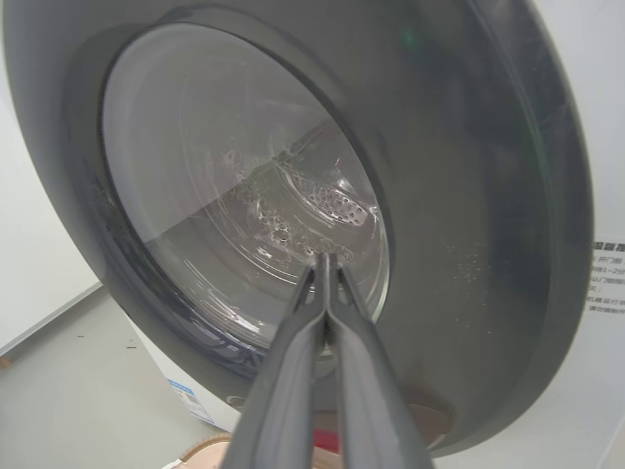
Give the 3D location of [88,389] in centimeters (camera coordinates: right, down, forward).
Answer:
(-51.9, 35.8, 72.3)

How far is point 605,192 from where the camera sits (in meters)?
0.137

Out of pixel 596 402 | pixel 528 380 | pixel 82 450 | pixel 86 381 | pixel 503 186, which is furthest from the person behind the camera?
pixel 86 381

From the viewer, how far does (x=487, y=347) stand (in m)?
0.146

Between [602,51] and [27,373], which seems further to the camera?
[27,373]

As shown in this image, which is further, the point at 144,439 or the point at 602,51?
the point at 144,439

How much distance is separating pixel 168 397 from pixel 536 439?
677mm

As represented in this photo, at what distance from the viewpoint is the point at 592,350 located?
0.167 m

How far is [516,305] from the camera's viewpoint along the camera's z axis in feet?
0.417

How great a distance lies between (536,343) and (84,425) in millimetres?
829

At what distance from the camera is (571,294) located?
0.120 meters

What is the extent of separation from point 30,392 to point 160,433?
0.412m

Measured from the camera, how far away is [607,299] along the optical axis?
6.02 inches

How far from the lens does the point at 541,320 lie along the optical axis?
12.5cm

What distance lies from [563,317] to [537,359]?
0.025 meters

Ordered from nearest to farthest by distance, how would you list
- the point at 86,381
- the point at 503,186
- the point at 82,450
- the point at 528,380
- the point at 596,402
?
the point at 503,186 < the point at 528,380 < the point at 596,402 < the point at 82,450 < the point at 86,381

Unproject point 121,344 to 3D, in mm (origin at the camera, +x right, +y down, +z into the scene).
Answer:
(-512, 294, 847)

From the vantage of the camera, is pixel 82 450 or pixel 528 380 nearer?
pixel 528 380

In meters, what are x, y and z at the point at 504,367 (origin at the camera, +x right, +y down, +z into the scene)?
(0.088, 0.061, 0.146)

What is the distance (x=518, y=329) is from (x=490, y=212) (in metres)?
0.056

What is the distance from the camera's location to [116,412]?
65.6 centimetres

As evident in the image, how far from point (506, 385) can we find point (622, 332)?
2.62 inches

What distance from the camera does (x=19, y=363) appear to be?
0.833 meters
